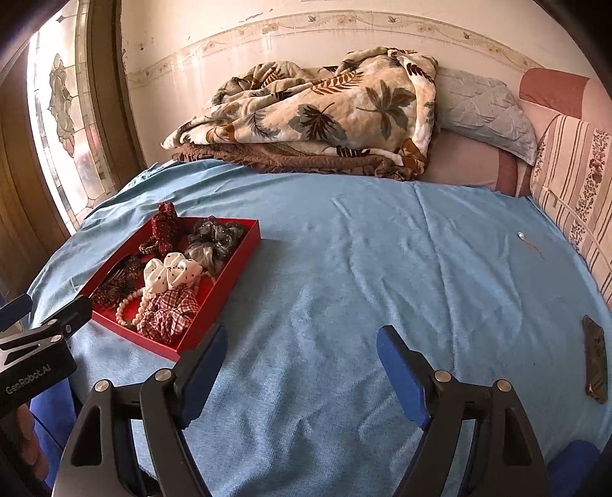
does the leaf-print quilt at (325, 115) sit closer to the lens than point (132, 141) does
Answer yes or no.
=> Yes
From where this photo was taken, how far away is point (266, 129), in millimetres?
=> By my estimate, point (266, 129) is 539 mm from the camera.
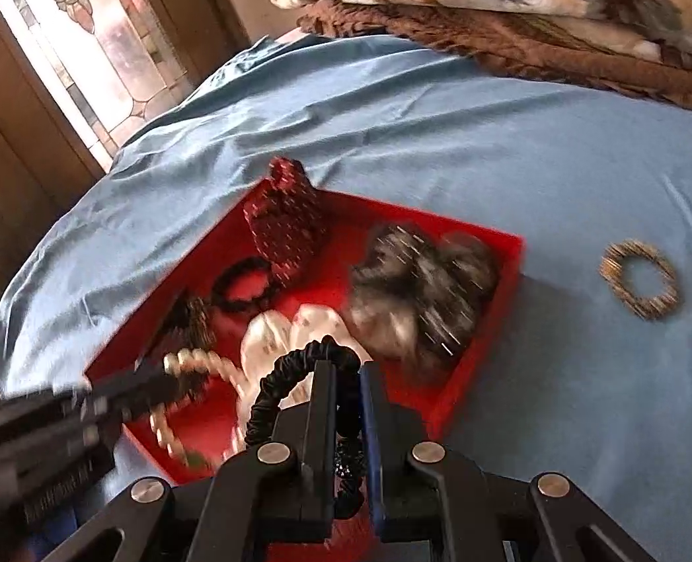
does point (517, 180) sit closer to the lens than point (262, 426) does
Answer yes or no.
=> No
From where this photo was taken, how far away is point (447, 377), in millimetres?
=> By my estimate, point (447, 377) is 220 mm from the camera.
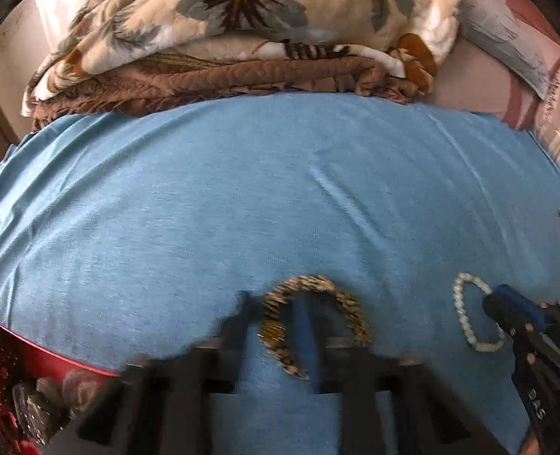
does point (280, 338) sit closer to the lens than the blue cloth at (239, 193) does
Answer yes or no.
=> Yes
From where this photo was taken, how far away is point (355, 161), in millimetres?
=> By my estimate, point (355, 161) is 186 mm from the camera.
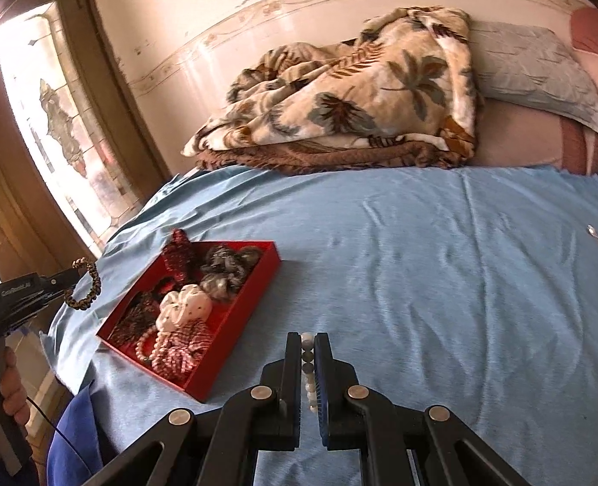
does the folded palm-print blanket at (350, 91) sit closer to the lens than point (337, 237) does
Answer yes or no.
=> No
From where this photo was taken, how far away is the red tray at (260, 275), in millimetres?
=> By my estimate, the red tray at (260, 275) is 344 mm from the camera.
